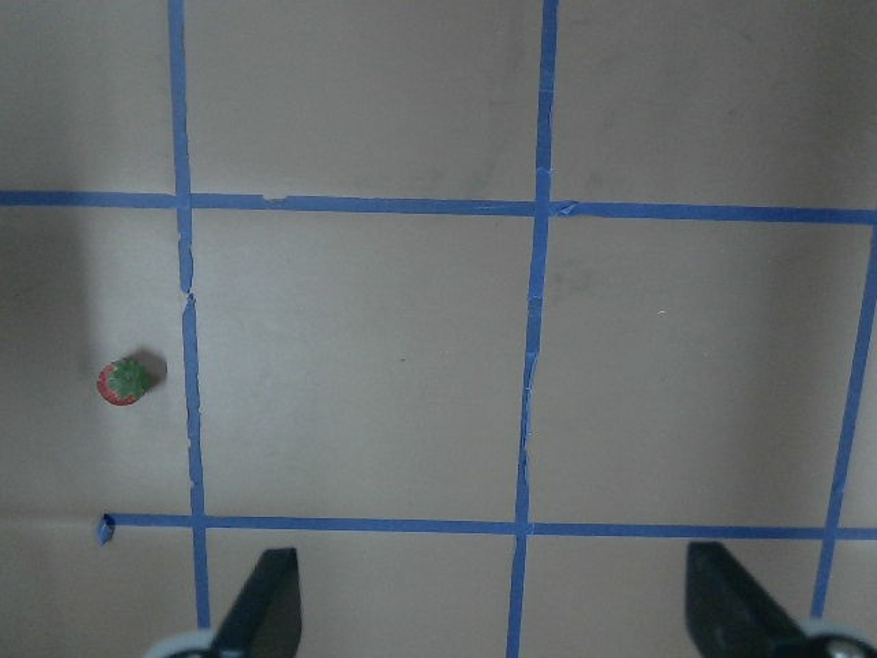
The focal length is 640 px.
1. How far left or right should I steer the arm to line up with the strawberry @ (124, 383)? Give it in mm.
left: 228 millimeters
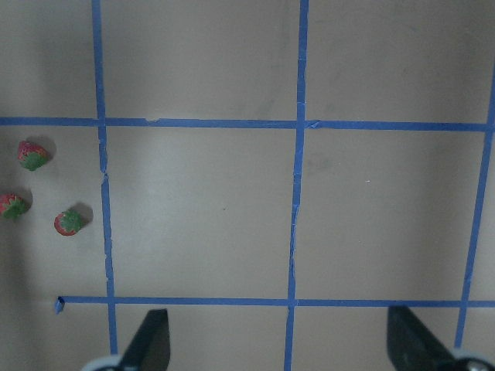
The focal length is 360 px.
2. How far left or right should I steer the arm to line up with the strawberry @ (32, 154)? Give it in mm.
left: 269 millimeters
